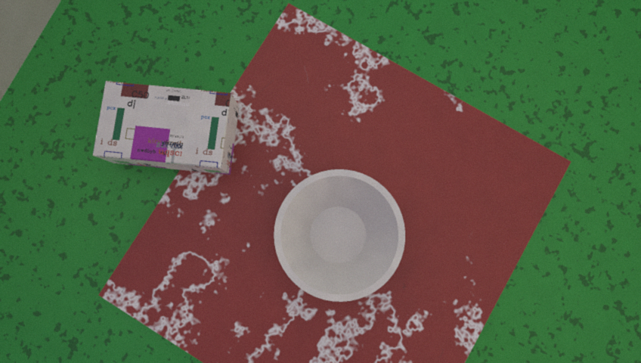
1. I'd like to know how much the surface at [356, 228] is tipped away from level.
0 degrees
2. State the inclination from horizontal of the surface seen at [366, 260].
52 degrees
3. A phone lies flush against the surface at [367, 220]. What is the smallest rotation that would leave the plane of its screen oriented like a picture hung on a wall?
40 degrees
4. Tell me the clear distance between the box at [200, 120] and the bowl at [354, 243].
5 centimetres
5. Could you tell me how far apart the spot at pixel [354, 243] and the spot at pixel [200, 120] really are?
13 centimetres
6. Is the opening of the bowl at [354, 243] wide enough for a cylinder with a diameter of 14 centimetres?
no
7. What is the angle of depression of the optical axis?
82 degrees
